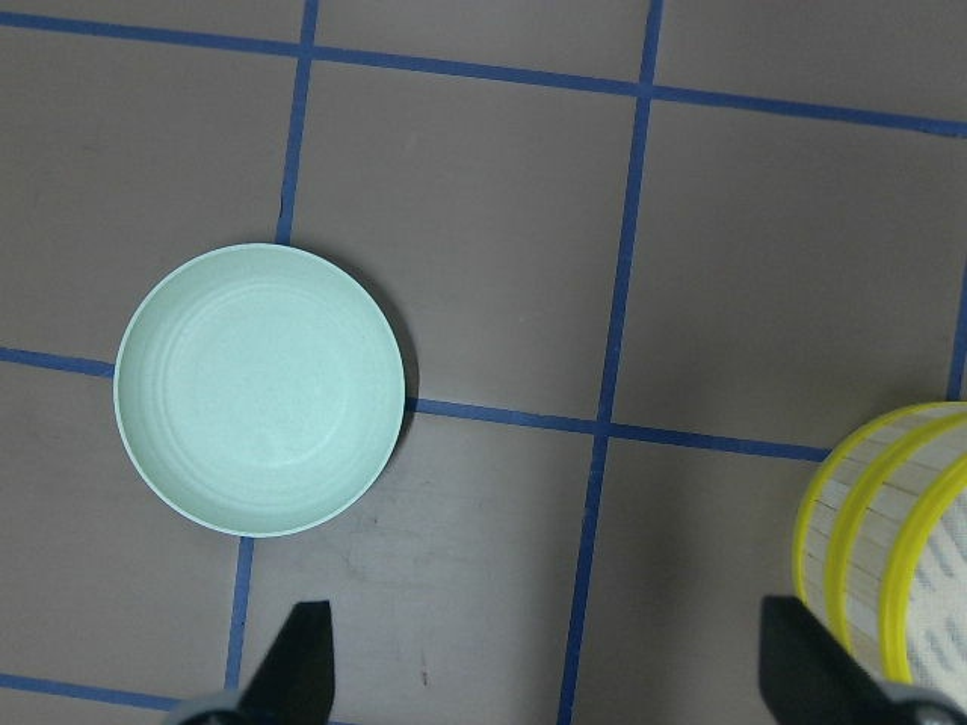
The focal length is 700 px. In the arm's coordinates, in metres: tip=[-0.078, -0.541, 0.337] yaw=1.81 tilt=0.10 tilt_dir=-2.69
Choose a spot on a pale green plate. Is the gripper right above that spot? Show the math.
Pale green plate: pixel (260, 369)
Where the gripper would land: (516, 441)
Error right in the image ≈ -0.181 m
Error up in the image ≈ 0.054 m
Image right, in the arm's axes = (cos(yaw), sin(yaw)) = (cos(1.81), sin(1.81)) = (-0.237, 0.972)
Image up, in the arm's axes = (-sin(yaw), cos(yaw)) = (-0.972, -0.237)
Move = error right × image right + error up × image up = -0.181 × (-0.237, 0.972) + 0.054 × (-0.972, -0.237) = (-0.010, -0.189) m
Goal = tip + move = (-0.078, -0.541) + (-0.010, -0.189) = (-0.088, -0.730) m
Distance to move = √((-0.010)² + (-0.189)²) = 0.189 m
Lined up (within 0.02 m)? 0.189 ≥ 0.02, so no
